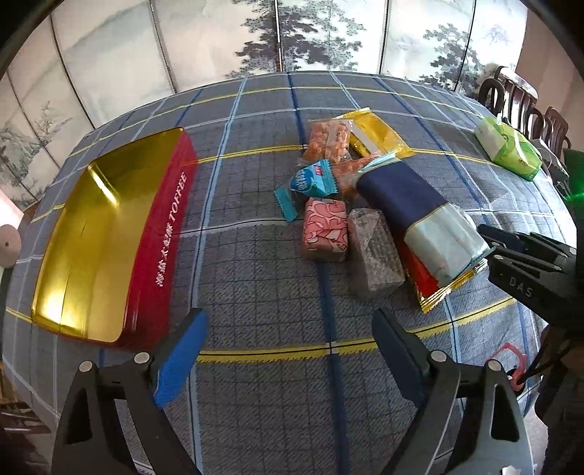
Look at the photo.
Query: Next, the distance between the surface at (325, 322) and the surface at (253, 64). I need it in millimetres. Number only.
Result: 995
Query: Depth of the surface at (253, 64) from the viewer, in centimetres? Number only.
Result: 69.3
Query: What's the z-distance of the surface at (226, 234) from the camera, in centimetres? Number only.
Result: 18.9
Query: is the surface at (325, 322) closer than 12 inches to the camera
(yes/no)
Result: yes
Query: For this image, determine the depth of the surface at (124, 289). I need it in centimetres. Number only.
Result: 16.8
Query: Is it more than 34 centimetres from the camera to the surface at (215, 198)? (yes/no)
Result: no
